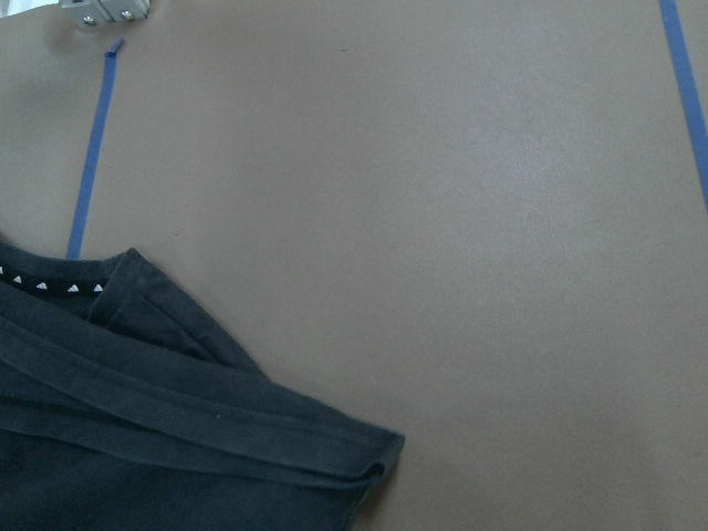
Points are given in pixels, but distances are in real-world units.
The distance separating point column 547, row 304 and point column 499, row 137 is roughly 111 millimetres.
The depth at point column 335, row 62 is 364 millimetres.
Relative to the camera, point column 263, row 285 sits at a depth of 317 millimetres.
The depth of point column 434, row 501 is 260 millimetres.
Seen from the camera, point column 547, row 304 lies at a depth of 284 millimetres.
Between point column 575, row 280 and point column 93, row 160, the more distant from the lens is point column 93, row 160.
The distance between the lens and point column 499, row 137 is 323 millimetres.
